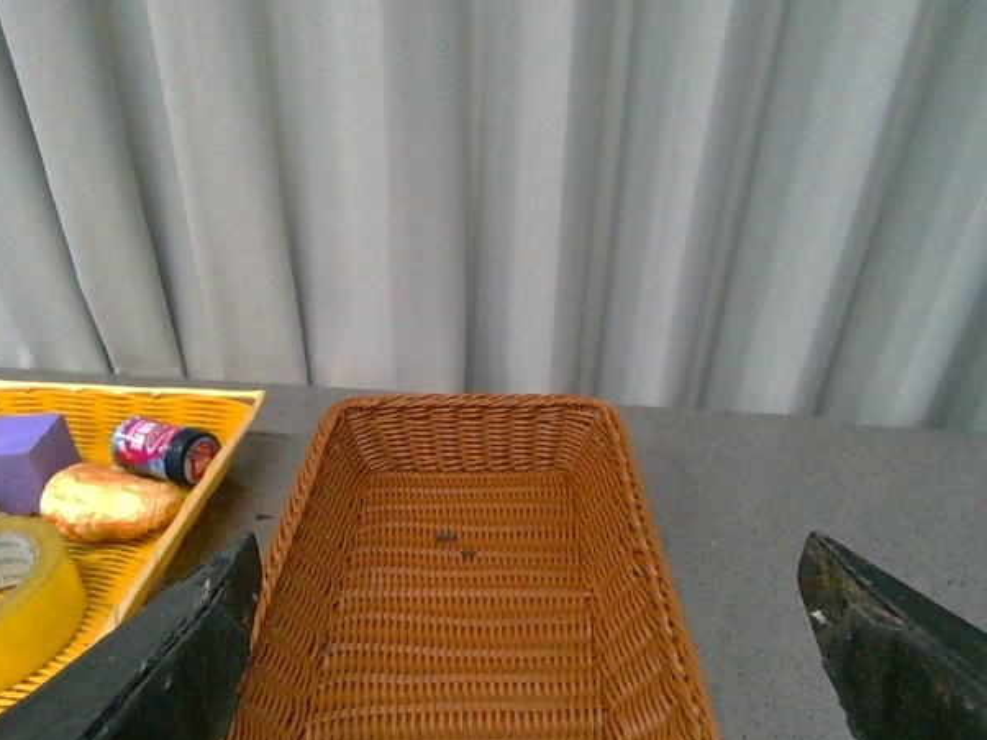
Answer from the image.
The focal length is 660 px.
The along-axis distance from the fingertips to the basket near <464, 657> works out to 7.7 inches.
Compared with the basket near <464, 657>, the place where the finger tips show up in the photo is higher.
